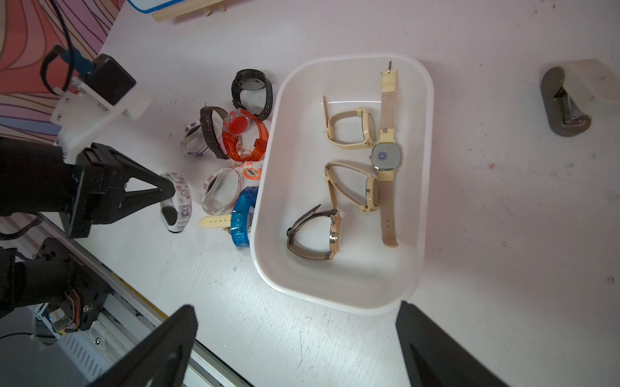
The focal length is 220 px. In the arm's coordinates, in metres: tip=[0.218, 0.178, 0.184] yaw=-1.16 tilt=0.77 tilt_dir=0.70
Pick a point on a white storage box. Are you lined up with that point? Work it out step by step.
White storage box: pixel (294, 161)
Going straight down, the gripper lands at: (339, 280)
Offset right in the image ≈ -0.055 m
Offset up in the image ≈ 0.143 m
Image right, in the arm's axes = (cos(yaw), sin(yaw)) = (cos(-1.16), sin(-1.16)) = (0.399, -0.917)
Image up, in the arm's axes = (-sin(yaw), cos(yaw)) = (0.917, 0.399)
Move = offset right * image right + offset up * image up = -0.055 * (0.399, -0.917) + 0.143 * (0.917, 0.399) = (0.109, 0.107) m
Goal = tip + move = (0.218, 0.178) + (0.109, 0.107) = (0.327, 0.285) m
Length of the move = sqrt(0.109^2 + 0.107^2) = 0.153 m
Lined up (within 0.02 m)? 0.153 >= 0.02, so no
